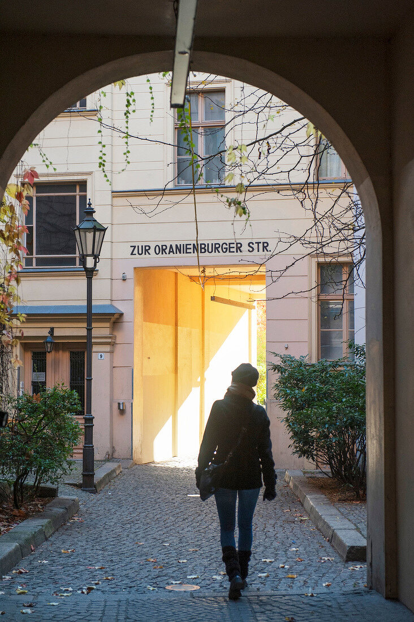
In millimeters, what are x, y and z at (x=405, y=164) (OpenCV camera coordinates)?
(1369, -1013, 4691)

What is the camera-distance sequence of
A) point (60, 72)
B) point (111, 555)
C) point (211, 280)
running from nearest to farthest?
1. point (60, 72)
2. point (111, 555)
3. point (211, 280)

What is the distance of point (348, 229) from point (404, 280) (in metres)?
3.26

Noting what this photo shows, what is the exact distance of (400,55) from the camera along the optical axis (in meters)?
4.80

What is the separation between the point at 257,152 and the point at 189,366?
21.4 ft

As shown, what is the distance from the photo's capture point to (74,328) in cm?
1522

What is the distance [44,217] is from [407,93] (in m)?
12.3

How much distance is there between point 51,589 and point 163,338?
11.5m

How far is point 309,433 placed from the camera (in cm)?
995

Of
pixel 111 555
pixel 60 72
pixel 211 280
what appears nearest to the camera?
pixel 60 72

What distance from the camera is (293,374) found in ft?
34.8

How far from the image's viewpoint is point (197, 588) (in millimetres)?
5625

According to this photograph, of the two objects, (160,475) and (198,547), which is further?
(160,475)

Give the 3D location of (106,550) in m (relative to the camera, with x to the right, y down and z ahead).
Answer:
(-1.07, 2.55, 7.23)

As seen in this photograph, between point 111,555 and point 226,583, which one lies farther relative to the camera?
point 111,555

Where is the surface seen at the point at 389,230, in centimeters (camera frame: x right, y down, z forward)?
(133, -59, 495)

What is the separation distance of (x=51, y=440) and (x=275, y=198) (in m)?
8.26

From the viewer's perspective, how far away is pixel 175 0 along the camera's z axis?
167 inches

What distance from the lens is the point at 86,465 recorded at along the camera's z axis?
11.3 m

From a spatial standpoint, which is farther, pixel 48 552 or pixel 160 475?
pixel 160 475

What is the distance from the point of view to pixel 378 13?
4.67 metres

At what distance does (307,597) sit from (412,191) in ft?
10.0

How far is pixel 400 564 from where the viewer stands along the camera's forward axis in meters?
4.67
